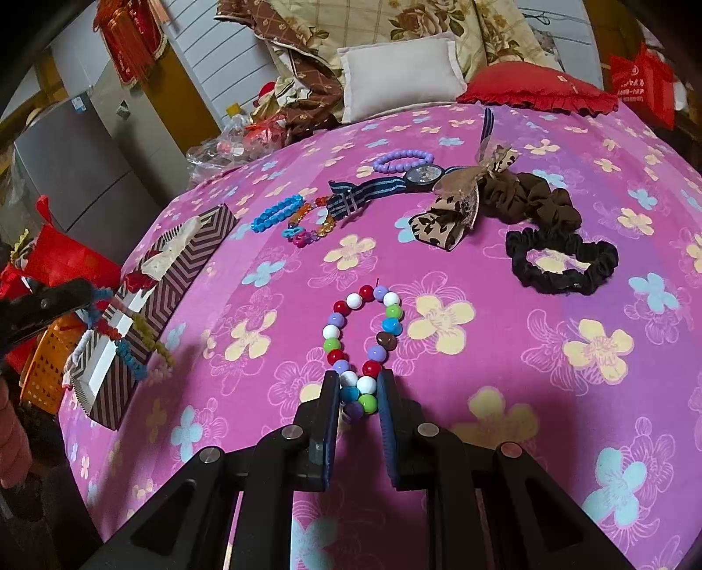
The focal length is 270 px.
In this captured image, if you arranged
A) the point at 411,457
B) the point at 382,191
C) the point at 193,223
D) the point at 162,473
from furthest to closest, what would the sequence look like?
1. the point at 193,223
2. the point at 382,191
3. the point at 162,473
4. the point at 411,457

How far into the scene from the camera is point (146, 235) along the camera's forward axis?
0.65m

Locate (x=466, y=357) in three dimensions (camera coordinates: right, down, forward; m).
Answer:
(0.055, 0.023, 0.123)

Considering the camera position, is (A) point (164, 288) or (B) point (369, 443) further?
(A) point (164, 288)

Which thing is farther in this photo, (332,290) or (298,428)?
(332,290)

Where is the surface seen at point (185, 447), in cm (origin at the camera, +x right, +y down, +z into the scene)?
(-11.8, 9.6, 14.5)

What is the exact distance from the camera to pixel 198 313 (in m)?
0.24

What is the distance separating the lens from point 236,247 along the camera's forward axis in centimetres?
30.3

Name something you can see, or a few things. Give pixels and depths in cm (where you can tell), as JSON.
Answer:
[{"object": "leopard bow", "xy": [448, 210], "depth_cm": 16.2}, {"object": "multicoloured bead bracelet", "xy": [362, 337]}, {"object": "brown scrunchie", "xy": [531, 197], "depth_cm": 14.3}, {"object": "black scrunchie", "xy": [562, 263], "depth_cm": 13.1}]

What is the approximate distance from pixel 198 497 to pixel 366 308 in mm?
137

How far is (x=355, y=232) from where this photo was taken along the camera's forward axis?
0.23m

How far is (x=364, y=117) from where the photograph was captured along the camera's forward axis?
0.69 meters

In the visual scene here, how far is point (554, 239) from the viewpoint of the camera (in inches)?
5.36

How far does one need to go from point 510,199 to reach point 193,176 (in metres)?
1.02

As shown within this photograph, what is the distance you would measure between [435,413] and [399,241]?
130mm

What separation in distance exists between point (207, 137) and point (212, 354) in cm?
143.6

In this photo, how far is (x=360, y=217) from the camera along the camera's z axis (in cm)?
23.7

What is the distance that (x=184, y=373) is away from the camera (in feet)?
0.64
